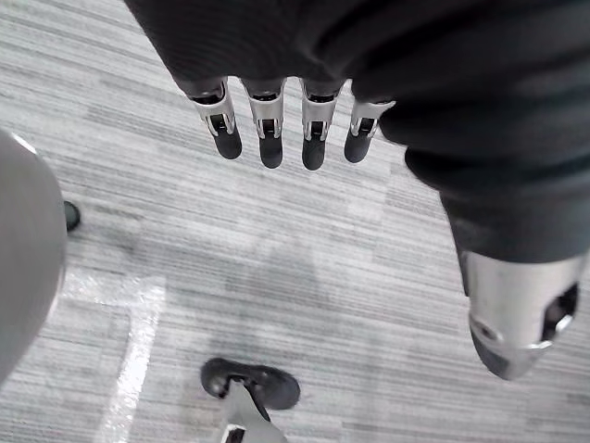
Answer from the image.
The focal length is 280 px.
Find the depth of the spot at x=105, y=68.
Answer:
around 565 mm
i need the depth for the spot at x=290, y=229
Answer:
around 582 mm
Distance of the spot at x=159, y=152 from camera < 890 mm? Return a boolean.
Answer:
true
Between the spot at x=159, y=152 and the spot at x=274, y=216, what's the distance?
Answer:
around 255 mm
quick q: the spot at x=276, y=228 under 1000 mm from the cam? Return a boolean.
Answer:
true
